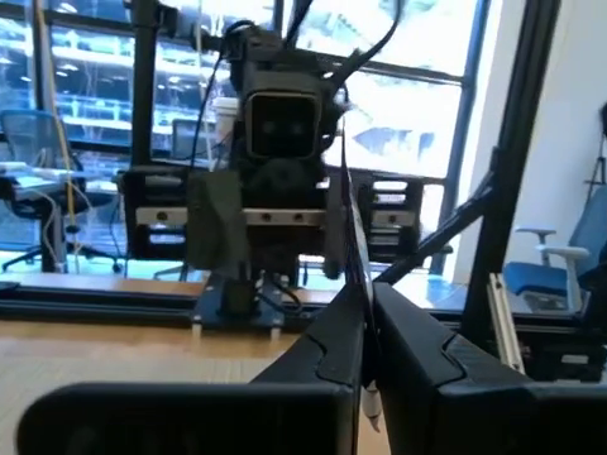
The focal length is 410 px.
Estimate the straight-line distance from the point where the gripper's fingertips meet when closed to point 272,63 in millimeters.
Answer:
253

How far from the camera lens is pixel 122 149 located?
2.932m

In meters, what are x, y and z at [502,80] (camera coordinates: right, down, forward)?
(1.327, -0.981, 2.634)

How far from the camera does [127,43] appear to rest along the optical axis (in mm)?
2803

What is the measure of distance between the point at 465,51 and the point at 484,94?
42.8 cm

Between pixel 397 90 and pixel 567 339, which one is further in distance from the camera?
pixel 397 90

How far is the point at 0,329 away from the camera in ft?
1.753

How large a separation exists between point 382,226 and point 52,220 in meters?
2.028

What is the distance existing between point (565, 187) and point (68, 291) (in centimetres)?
315.6

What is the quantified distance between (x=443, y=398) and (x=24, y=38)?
3.501 meters

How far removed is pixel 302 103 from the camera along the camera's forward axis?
25.4 cm

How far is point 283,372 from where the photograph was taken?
0.061 metres

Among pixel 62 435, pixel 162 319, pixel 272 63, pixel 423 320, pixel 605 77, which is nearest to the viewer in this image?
pixel 62 435

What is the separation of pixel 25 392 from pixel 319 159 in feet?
1.274

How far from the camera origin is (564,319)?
26.15 inches

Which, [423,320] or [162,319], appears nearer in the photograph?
[423,320]

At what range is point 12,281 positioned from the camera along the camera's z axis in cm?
62.1

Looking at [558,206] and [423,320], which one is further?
[558,206]

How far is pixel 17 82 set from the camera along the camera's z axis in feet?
9.278

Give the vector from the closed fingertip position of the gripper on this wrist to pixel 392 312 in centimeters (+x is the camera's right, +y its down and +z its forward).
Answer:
(0.1, -0.2, -2.4)

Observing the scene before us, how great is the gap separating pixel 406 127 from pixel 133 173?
2.956m

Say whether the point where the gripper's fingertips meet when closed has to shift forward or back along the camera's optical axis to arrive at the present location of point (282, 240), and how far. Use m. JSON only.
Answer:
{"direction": "forward", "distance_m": 0.159}

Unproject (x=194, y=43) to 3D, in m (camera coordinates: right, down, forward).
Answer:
(-0.241, -0.409, 0.927)

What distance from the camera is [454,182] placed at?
118.61 inches

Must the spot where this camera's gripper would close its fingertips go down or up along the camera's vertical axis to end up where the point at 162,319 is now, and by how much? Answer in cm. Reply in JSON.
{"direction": "down", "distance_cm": 10.6}

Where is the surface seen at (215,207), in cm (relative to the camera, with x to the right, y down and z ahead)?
(-4.9, -1.1, 23.5)

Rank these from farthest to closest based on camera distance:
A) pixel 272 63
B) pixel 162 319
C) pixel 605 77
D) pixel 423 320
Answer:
pixel 605 77 → pixel 162 319 → pixel 272 63 → pixel 423 320
